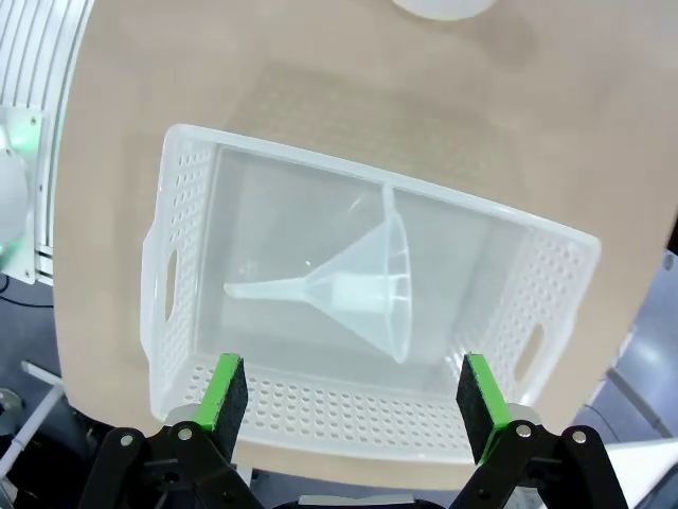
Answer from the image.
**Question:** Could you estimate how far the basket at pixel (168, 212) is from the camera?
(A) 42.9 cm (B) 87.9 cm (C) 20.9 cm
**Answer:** (C) 20.9 cm

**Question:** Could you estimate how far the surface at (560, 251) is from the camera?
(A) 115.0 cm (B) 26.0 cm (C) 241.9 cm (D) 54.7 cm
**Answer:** (B) 26.0 cm

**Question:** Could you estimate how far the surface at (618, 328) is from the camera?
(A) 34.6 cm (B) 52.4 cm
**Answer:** (A) 34.6 cm

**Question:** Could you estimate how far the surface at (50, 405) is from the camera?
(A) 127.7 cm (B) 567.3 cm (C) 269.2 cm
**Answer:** (A) 127.7 cm

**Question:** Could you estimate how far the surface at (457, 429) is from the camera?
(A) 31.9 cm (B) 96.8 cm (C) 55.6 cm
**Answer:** (A) 31.9 cm

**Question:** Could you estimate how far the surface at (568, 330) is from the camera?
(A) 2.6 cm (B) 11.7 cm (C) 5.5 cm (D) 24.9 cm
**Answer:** (D) 24.9 cm

